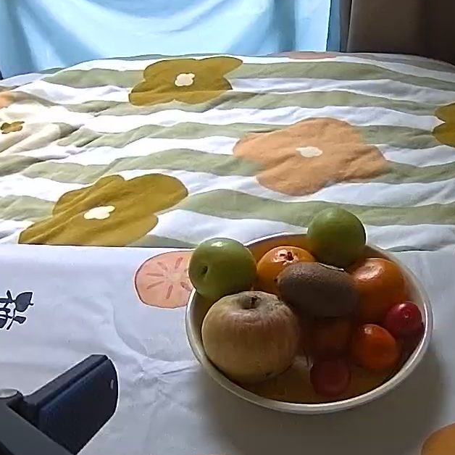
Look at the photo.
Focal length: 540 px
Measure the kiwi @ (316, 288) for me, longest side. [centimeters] 6.0 centimeters
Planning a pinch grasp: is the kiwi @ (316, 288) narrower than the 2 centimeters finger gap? no
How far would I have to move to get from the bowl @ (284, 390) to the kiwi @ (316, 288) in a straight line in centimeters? 8.2 centimeters
